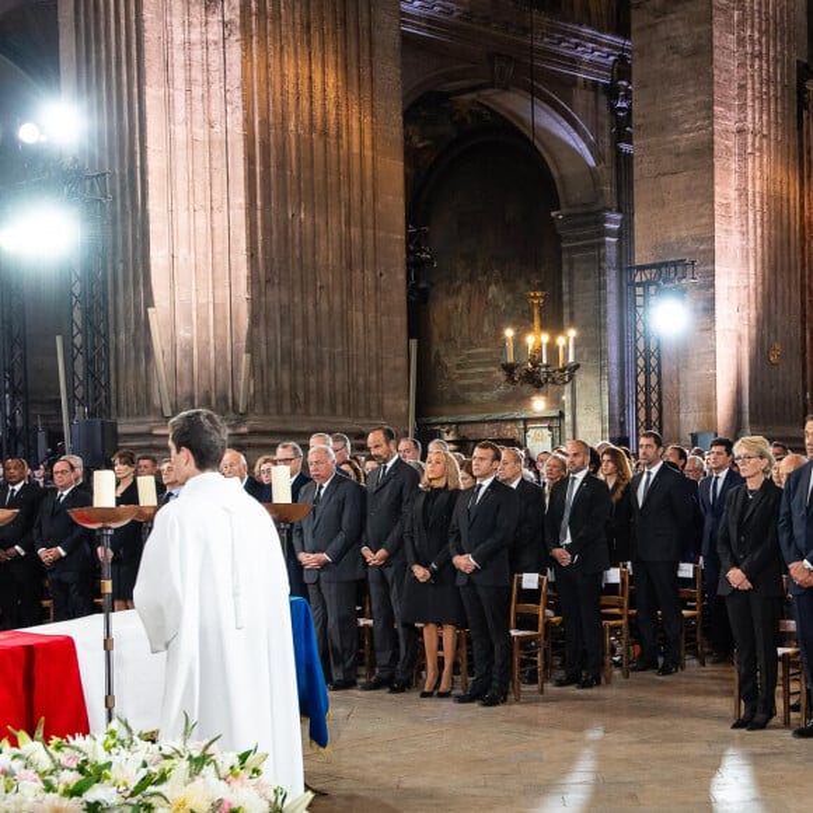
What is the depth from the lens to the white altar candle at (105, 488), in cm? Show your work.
Edge pixels: (104, 469), (104, 507)
Real span across the view ≈ 15.0 cm
Span in the image = 507 - 469 = 38 px
Focal length ≈ 1380 px
Distance = focal length * real span / span in the image = 1380 * 15.0 / 38 = 544.7 cm
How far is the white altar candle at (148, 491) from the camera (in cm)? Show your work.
Edge pixels: (145, 475), (148, 507)
Real span across the view ≈ 14.3 cm
Span in the image = sqrt((148 - 145)^2 + (507 - 475)^2) = 32 px
Distance = focal length * real span / span in the image = 1380 * 14.3 / 32 = 616.7 cm
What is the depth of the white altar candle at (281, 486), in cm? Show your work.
Edge pixels: (281, 463), (281, 504)
Real span across the view ≈ 18.0 cm
Span in the image = 504 - 463 = 41 px
Distance = focal length * real span / span in the image = 1380 * 18.0 / 41 = 605.9 cm
